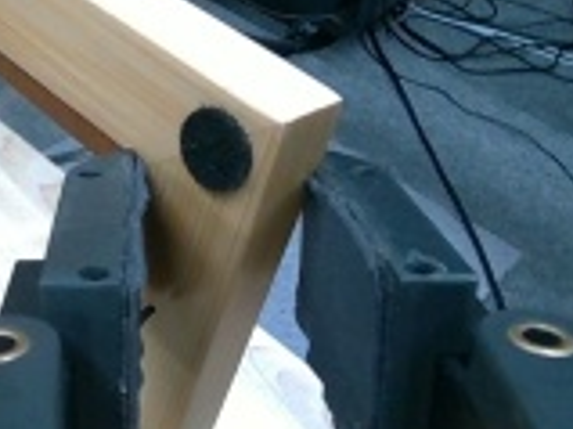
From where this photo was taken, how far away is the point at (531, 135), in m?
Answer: 1.643 metres.
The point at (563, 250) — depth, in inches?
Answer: 56.7 inches.
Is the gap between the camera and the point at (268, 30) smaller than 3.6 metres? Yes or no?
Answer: Yes.
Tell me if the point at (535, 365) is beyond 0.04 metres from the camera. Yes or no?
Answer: Yes.
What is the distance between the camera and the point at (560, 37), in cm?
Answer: 190.7 centimetres.
